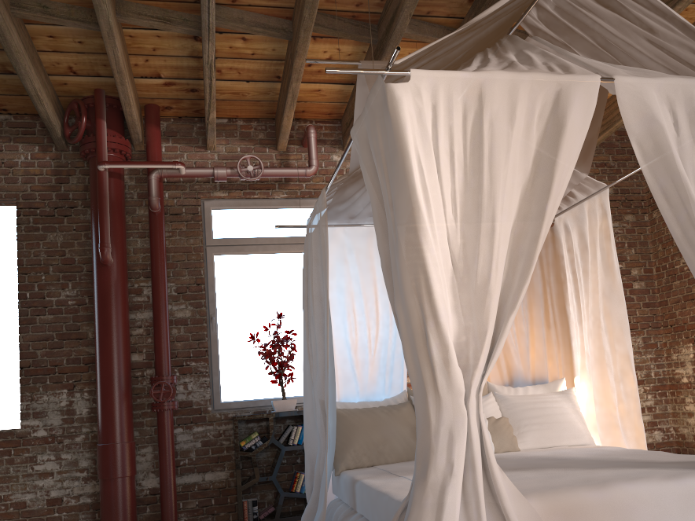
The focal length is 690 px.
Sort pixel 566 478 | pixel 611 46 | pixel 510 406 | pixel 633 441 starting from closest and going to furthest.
pixel 566 478 → pixel 611 46 → pixel 633 441 → pixel 510 406

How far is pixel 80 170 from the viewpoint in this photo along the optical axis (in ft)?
19.1

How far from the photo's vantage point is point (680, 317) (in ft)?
20.4

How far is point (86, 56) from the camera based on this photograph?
5.07m

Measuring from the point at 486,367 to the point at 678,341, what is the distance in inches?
178

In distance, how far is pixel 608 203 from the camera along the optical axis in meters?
4.35

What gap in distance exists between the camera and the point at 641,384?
20.8ft

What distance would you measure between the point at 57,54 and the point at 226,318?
2.29 meters

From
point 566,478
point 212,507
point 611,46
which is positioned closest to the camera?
point 566,478

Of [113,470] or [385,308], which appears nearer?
[385,308]

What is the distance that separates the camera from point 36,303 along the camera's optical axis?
5542 millimetres

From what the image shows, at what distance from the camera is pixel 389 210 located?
2.66 m

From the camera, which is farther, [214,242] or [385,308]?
[214,242]

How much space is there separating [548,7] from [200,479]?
13.8 ft

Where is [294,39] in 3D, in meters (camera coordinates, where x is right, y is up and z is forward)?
(-0.35, 1.44, 4.72)

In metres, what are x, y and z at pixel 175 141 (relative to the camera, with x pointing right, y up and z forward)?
(-1.44, 0.99, 6.01)

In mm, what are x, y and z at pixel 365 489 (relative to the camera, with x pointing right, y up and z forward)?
(94, -1131, 3350)

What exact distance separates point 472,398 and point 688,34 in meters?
1.84

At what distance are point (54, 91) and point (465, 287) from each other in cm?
416

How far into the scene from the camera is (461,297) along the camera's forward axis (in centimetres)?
254

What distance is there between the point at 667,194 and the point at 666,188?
2 cm

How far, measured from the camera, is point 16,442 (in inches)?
209

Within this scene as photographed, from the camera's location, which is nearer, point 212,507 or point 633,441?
point 633,441
